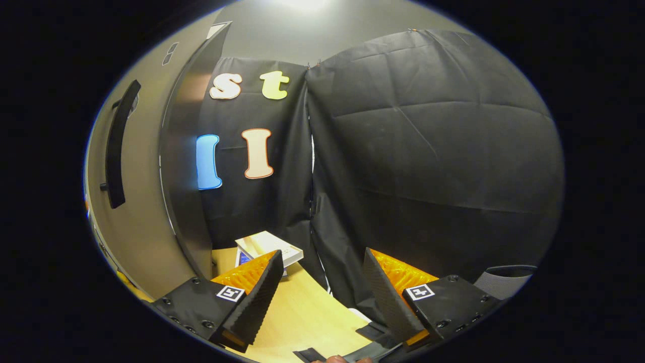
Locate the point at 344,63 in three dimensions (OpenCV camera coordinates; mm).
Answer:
(116, -739, 624)

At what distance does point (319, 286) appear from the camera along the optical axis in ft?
1.55

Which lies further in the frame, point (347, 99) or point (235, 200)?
point (235, 200)

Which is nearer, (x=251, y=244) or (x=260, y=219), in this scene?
(x=251, y=244)

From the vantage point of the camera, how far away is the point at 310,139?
36.69 inches

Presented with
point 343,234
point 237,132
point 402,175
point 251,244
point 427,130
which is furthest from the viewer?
point 343,234

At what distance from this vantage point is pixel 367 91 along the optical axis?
549mm

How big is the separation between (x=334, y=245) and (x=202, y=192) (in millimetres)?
790

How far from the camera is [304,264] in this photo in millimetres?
975

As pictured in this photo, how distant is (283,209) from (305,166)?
326mm

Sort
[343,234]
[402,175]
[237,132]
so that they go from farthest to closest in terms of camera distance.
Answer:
[343,234]
[237,132]
[402,175]

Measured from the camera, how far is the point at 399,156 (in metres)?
0.50

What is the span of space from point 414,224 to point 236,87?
1.13 metres

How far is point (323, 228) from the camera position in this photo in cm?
93.3

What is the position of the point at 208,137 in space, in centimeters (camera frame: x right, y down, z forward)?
(-54.2, -25.6, 58.6)

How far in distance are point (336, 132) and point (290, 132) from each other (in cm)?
34.1

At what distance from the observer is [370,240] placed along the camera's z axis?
0.68 meters

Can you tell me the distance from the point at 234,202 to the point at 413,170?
83.1cm

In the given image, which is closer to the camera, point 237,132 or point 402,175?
point 402,175

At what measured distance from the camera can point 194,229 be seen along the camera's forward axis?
0.34 m

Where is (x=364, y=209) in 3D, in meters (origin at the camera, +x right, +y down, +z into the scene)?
(0.179, 0.120, 0.675)

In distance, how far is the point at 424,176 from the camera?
0.44 meters

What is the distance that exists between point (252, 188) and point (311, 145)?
0.44 metres
